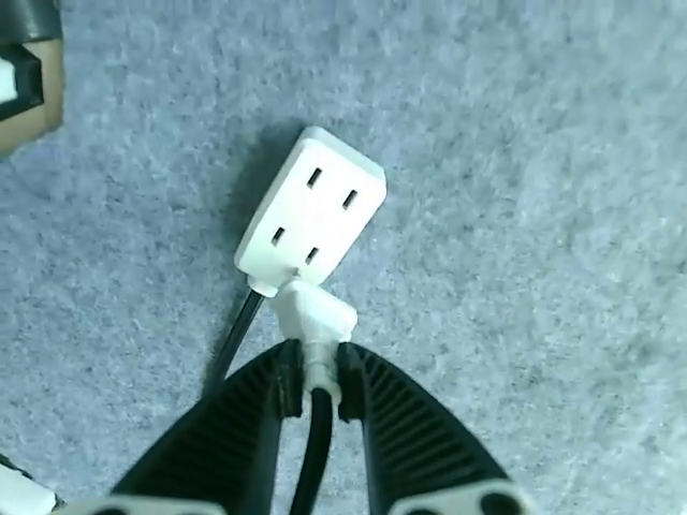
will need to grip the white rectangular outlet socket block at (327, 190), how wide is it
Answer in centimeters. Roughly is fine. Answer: Around 3 centimeters
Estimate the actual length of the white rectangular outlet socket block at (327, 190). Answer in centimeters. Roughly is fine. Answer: Around 6 centimeters
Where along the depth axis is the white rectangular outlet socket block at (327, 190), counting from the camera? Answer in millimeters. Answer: Around 137 millimeters
